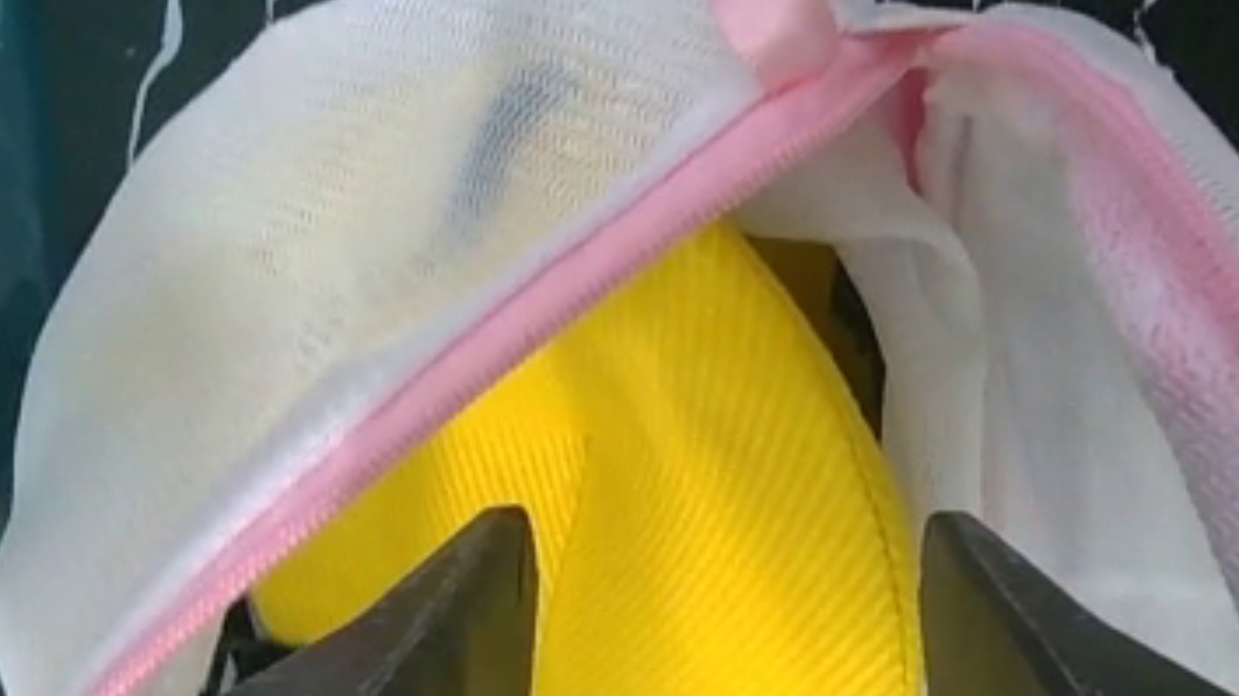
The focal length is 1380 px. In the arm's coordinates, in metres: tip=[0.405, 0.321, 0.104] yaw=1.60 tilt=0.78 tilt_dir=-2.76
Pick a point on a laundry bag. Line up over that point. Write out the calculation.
Laundry bag: pixel (477, 211)
Spot straight below the gripper: (806, 475)
Gap right in the picture ≈ -0.026 m
Gap up in the picture ≈ 0.037 m
Picture right, in the arm's axes = (cos(yaw), sin(yaw)) = (cos(1.60), sin(1.60)) = (-0.029, 1.000)
Picture up, in the arm's axes = (-sin(yaw), cos(yaw)) = (-1.000, -0.029)
Move = gap right · picture right + gap up · picture up = -0.026 · (-0.029, 1.000) + 0.037 · (-1.000, -0.029) = (-0.036, -0.027) m
Goal = tip + move = (0.405, 0.321) + (-0.036, -0.027) = (0.369, 0.294) m
Distance to move = √((-0.036)² + (-0.027)²) = 0.045 m
Lined up before the move (within 0.02 m)? 0.045 ≥ 0.02, so no
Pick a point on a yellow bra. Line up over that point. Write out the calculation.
Yellow bra: pixel (726, 620)
Spot straight below the gripper: (806, 475)
Gap right in the picture ≈ -0.012 m
Gap up in the picture ≈ -0.022 m
Picture right, in the arm's axes = (cos(yaw), sin(yaw)) = (cos(1.60), sin(1.60)) = (-0.029, 1.000)
Picture up, in the arm's axes = (-sin(yaw), cos(yaw)) = (-1.000, -0.029)
Move = gap right · picture right + gap up · picture up = -0.012 · (-0.029, 1.000) + (-0.022) · (-1.000, -0.029) = (0.022, -0.011) m
Goal = tip + move = (0.405, 0.321) + (0.022, -0.011) = (0.427, 0.310) m
Distance to move = √(0.022² + (-0.011)²) = 0.025 m
Lined up before the move (within 0.02 m)? 0.025 ≥ 0.02, so no
